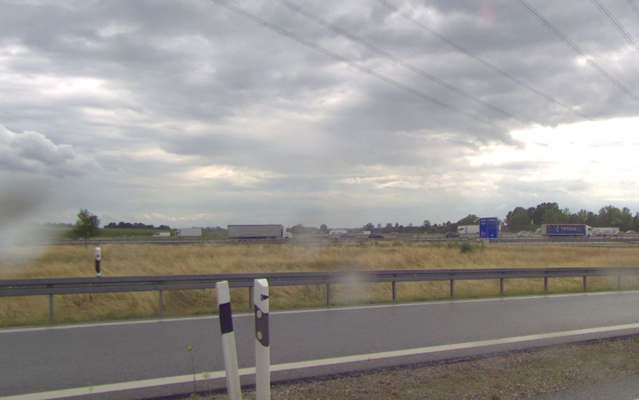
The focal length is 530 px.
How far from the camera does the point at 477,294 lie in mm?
14023

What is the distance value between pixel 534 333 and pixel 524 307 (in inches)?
136

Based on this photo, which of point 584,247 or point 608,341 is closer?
point 608,341

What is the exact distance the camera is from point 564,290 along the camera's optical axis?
604 inches

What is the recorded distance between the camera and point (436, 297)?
13.4 meters

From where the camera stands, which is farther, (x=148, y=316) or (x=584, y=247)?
(x=584, y=247)

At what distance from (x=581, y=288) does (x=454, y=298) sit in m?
5.34

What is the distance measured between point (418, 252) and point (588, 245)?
38359 millimetres

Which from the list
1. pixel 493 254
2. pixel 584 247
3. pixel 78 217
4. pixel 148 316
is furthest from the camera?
pixel 78 217

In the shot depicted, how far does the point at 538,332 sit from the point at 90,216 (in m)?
83.3

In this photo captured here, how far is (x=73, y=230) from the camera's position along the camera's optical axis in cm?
8189

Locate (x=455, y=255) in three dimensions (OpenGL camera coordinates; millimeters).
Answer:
(10494, -4105, -39922)

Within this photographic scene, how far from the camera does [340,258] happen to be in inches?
1556

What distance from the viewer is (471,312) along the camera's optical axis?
10.4 metres

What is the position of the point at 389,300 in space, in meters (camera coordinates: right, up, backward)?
(1.73, -2.33, -12.74)

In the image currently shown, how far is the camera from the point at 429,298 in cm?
1314

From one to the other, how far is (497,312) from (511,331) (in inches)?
95.8

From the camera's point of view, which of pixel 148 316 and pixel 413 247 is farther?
pixel 413 247

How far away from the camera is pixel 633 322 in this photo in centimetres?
878

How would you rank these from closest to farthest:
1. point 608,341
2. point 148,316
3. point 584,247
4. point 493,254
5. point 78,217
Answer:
point 608,341 → point 148,316 → point 493,254 → point 584,247 → point 78,217

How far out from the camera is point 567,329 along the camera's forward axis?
7.93 m

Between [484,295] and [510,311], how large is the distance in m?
3.22

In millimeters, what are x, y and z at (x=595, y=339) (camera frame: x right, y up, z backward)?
(4086, -1981, -7470)
